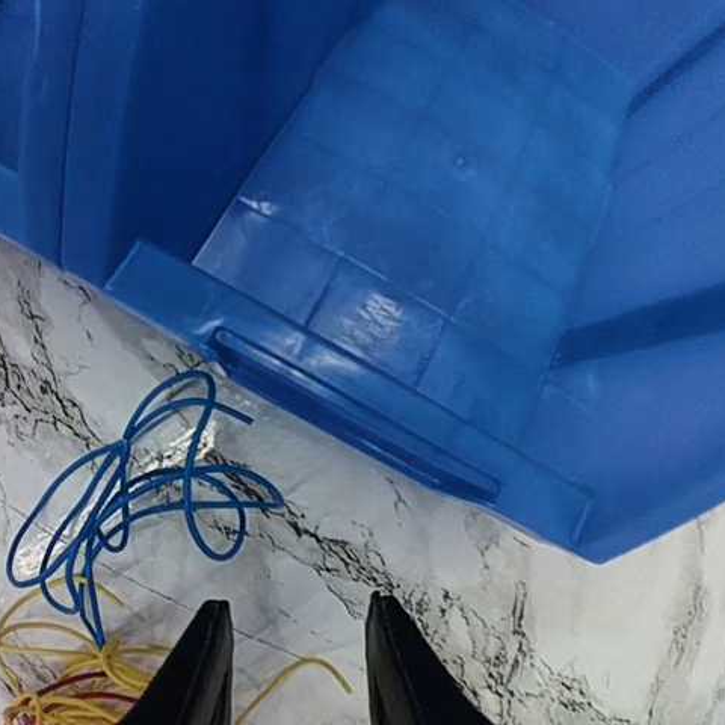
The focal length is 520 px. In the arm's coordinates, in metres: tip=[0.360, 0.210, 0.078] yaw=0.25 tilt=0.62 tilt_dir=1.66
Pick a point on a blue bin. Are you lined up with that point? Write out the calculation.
Blue bin: pixel (478, 233)
Where the gripper would land if lowered vertically: (276, 554)
Gap right in the image: about 0.073 m
Gap up in the image: about 0.107 m
Image right, in the arm's axes = (cos(yaw), sin(yaw)) = (cos(0.25), sin(0.25)) = (0.969, 0.247)
Image up, in the arm's axes = (-sin(yaw), cos(yaw)) = (-0.247, 0.969)
Move = gap right * image right + gap up * image up = 0.073 * (0.969, 0.247) + 0.107 * (-0.247, 0.969) = (0.044, 0.122) m
Target = tip + move = (0.360, 0.210) + (0.044, 0.122) = (0.404, 0.332) m
Distance to move = sqrt(0.044^2 + 0.122^2) = 0.130 m
Lined up (within 0.02 m)? 0.130 >= 0.02, so no
